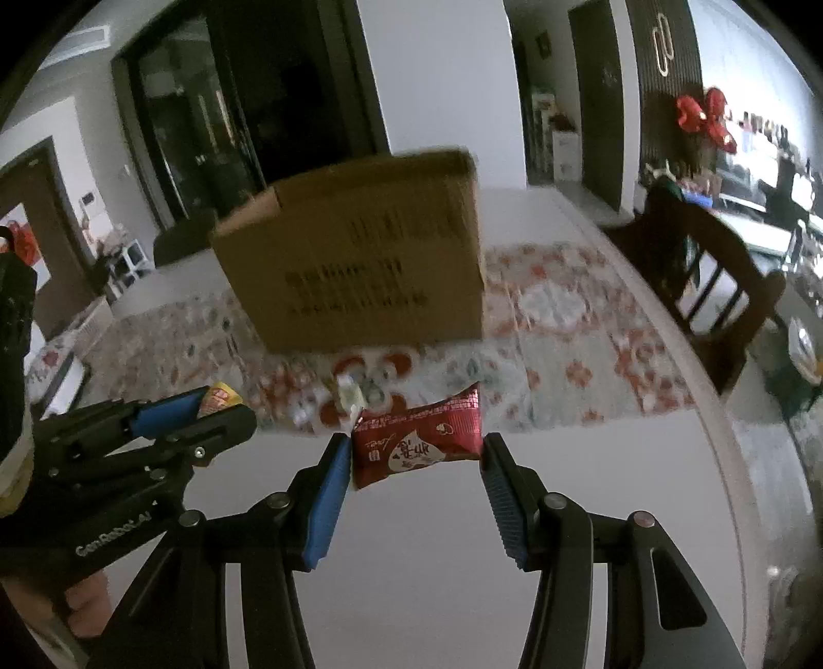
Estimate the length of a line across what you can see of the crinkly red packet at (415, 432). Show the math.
Actual size ≈ 2.2 cm
Edge pixels: (409, 409), (424, 467)
Apparent size = √((424 - 409)² + (467 - 409)²) = 60 px
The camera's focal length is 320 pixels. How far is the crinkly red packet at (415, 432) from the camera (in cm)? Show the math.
Depth = focal length · actual size / apparent size = 320 · 2.2 / 60 = 11.7 cm
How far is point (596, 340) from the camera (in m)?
0.261
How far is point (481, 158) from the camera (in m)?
1.184
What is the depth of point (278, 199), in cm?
32.7
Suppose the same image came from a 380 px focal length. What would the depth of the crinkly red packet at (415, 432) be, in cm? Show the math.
Depth = focal length · actual size / apparent size = 380 · 2.2 / 60 = 13.9 cm
